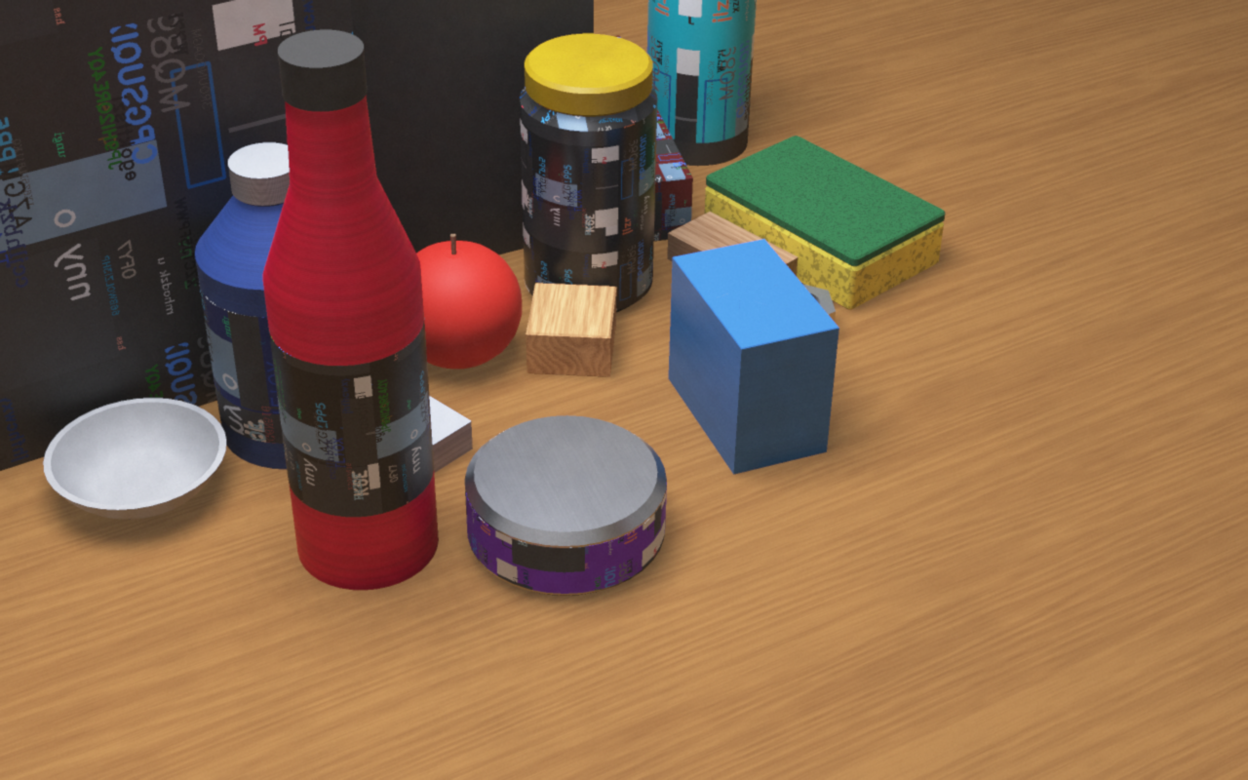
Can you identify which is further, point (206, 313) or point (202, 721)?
point (206, 313)

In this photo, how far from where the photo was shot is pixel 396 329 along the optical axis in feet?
2.23

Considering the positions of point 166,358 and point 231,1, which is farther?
point 166,358

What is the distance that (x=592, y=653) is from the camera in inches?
28.33

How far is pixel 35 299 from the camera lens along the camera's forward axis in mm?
770

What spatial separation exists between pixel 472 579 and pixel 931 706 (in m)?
0.20

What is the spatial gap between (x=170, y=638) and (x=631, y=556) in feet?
0.62

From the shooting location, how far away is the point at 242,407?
31.26 inches

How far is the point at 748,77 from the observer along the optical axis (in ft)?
3.35

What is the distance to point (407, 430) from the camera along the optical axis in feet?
2.33

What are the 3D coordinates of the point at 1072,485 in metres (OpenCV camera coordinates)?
(0.201, 0.043, 0.808)

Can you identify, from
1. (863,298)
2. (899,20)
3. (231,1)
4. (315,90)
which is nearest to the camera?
(315,90)

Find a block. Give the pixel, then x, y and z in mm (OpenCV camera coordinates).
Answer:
(752, 355), at (55, -15, 773)

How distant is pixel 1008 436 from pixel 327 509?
0.32m

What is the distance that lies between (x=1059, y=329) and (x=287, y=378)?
0.41m

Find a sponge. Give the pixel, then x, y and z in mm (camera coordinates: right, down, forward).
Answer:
(829, 218), at (106, -88, 927)

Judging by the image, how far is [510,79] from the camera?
89.9 centimetres

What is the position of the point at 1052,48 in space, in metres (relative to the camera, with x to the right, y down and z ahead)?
(0.276, -0.220, 1.163)

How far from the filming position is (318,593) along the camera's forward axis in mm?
746
